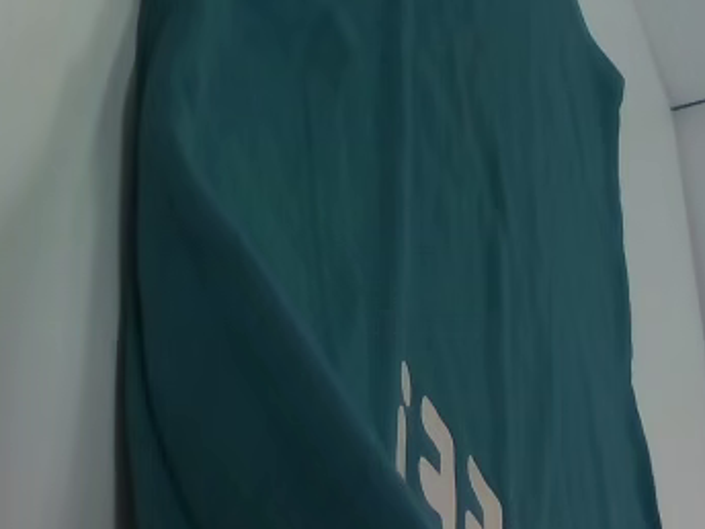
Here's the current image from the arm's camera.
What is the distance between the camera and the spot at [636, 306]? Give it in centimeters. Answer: 81.8
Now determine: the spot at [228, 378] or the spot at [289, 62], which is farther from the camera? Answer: spot at [289, 62]
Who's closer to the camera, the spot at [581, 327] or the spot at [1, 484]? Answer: spot at [1, 484]
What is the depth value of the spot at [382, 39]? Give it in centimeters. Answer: 42.2
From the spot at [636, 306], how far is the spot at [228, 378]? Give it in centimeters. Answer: 61.7
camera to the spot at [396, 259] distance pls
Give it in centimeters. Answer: 38.5
